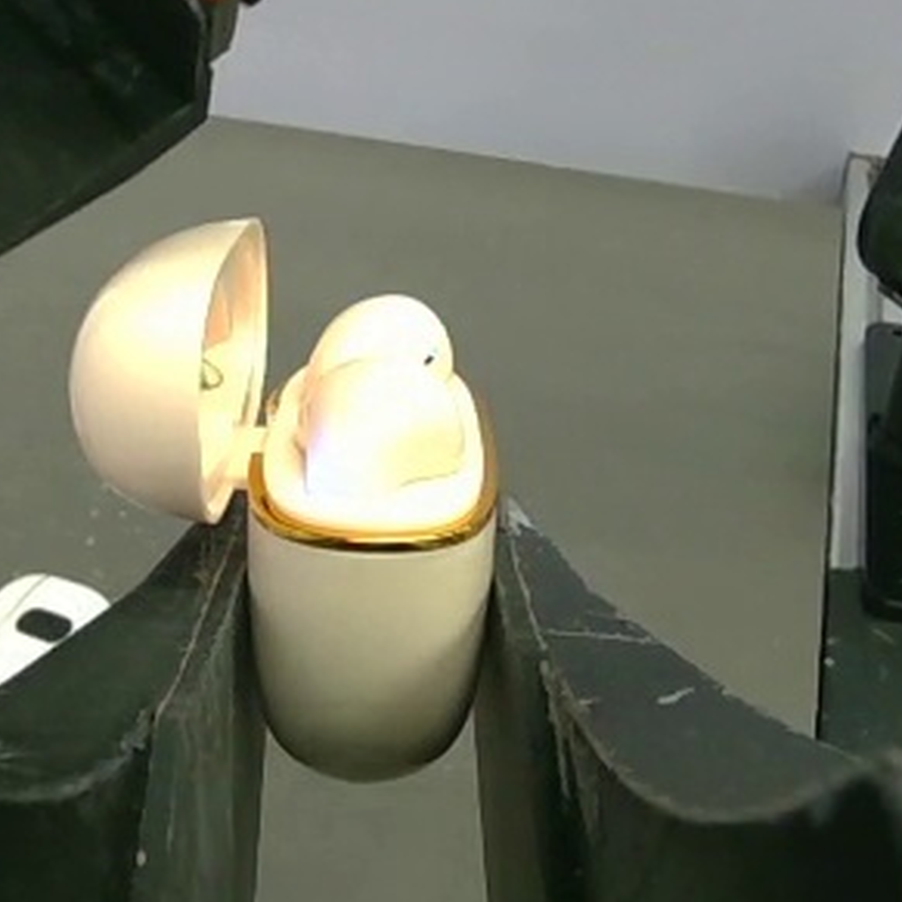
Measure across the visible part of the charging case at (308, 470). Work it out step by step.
Actual size ≈ 5.7 cm
Edges: (155, 244), (470, 708)
Size in pixels = √((470 − 155)² + (708 − 244)²) = 561 px
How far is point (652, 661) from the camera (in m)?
0.094
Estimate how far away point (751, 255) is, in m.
0.663
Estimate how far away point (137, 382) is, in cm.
11.9
